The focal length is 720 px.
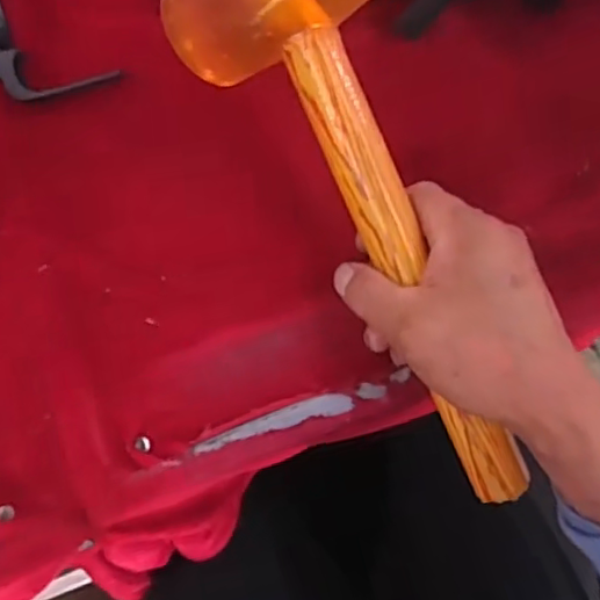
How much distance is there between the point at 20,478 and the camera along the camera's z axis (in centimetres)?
37.9

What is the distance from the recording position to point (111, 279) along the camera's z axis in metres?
0.412

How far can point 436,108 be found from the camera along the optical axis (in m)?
0.465

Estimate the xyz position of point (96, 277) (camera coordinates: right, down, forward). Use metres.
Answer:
(-0.118, -0.013, 0.411)

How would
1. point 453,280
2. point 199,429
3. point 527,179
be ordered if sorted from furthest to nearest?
1. point 527,179
2. point 199,429
3. point 453,280

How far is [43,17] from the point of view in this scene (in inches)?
18.70

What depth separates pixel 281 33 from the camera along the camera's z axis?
35.3 centimetres

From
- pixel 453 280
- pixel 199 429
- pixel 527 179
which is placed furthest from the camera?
pixel 527 179

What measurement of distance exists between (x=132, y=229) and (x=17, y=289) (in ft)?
0.245

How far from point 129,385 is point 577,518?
0.236m

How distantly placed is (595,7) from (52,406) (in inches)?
16.72

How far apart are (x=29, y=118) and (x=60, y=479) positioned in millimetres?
225

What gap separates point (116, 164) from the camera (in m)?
0.426

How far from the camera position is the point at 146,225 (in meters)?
0.418

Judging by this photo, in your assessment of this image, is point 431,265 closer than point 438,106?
Yes

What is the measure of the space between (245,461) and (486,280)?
161 mm

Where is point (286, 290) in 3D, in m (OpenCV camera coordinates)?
(-0.008, -0.005, 0.400)

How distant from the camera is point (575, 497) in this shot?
13.09 inches

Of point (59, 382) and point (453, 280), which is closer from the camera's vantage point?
point (453, 280)

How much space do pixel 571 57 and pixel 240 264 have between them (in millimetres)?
255

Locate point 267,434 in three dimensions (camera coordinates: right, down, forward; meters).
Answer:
(-0.018, 0.073, 0.392)

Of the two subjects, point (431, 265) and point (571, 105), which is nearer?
point (431, 265)

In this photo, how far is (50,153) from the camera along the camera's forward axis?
434 millimetres
